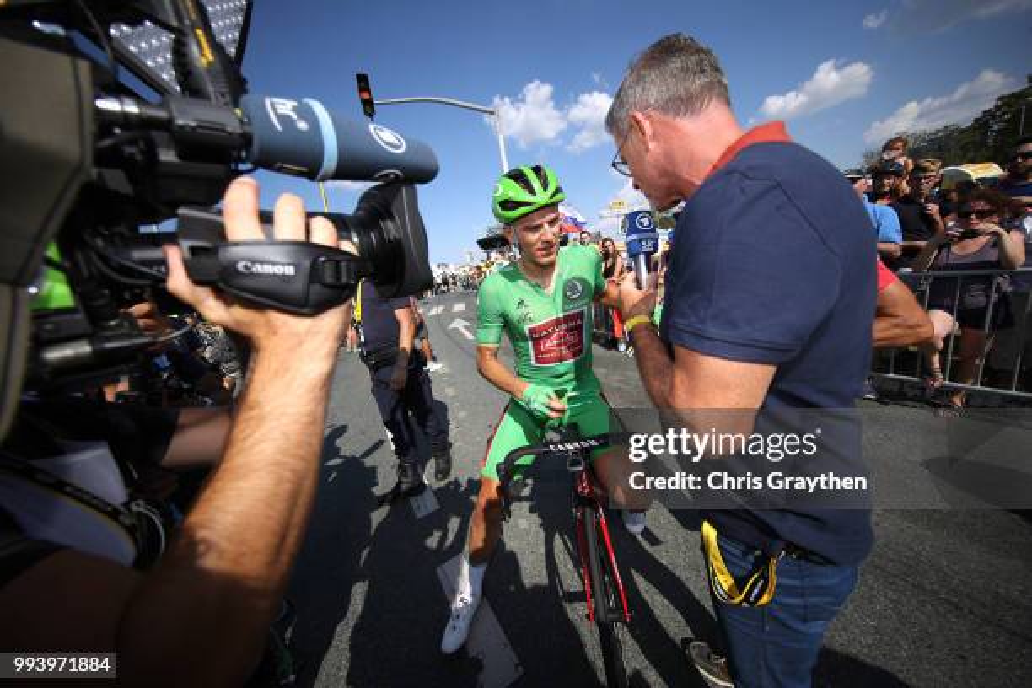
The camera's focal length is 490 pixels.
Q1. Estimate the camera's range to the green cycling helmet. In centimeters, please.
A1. 170.9 centimetres

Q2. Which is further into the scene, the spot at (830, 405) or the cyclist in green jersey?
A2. the cyclist in green jersey

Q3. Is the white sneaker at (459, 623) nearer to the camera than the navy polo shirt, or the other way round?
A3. the navy polo shirt

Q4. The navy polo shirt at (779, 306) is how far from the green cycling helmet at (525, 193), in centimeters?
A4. 108.8 centimetres

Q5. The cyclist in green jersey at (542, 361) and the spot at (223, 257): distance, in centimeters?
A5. 118.4 centimetres

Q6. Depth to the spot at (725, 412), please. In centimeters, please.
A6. 86.3 centimetres

